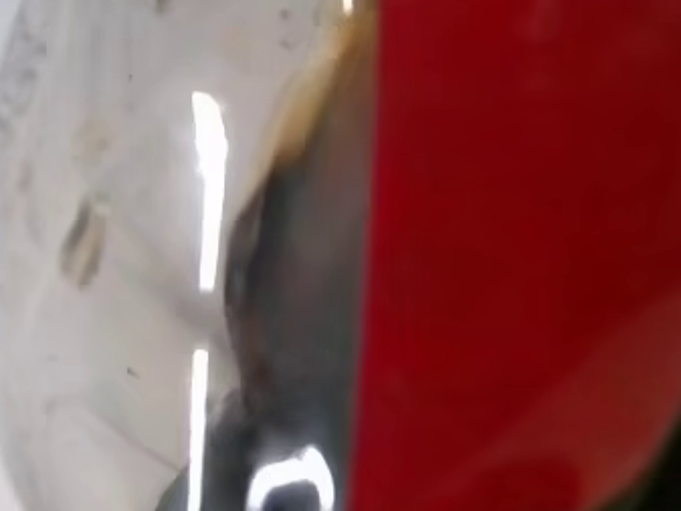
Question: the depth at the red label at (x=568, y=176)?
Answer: Approximately 0.136 meters.

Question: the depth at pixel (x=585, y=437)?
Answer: Approximately 0.131 meters.

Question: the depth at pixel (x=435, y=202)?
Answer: Approximately 0.126 meters.

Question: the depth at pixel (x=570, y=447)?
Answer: Approximately 0.130 meters.

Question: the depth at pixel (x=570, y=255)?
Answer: Approximately 0.133 meters.

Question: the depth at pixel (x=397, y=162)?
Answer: Approximately 0.126 meters.

